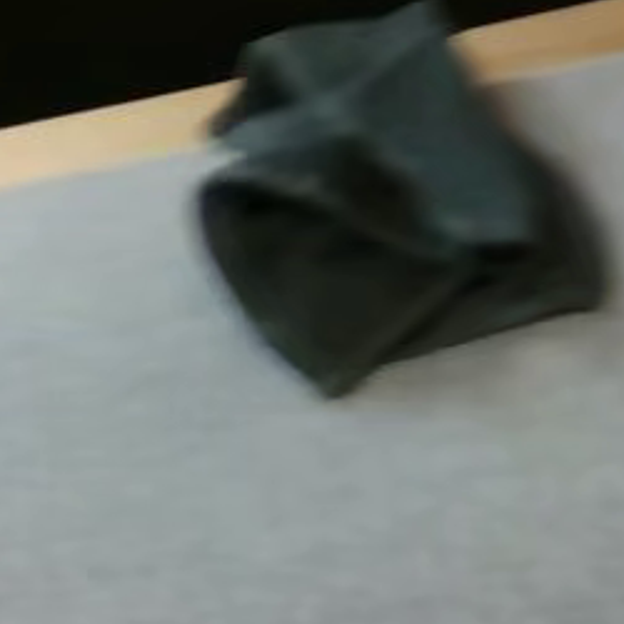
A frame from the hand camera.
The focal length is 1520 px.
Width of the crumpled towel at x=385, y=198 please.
13.3 cm
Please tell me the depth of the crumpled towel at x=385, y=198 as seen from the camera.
60.7 cm
